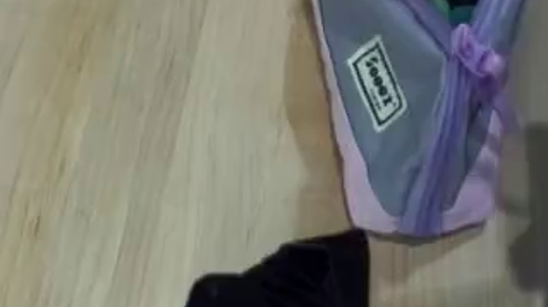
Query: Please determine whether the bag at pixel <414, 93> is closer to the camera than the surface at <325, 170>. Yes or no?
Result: yes
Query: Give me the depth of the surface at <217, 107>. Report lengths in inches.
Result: about 13.3 in
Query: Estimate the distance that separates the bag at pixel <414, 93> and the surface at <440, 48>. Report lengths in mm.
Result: about 22 mm
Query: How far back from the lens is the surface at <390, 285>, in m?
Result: about 0.285 m
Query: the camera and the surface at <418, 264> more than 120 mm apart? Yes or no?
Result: yes
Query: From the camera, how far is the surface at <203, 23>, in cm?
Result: about 36.2 cm
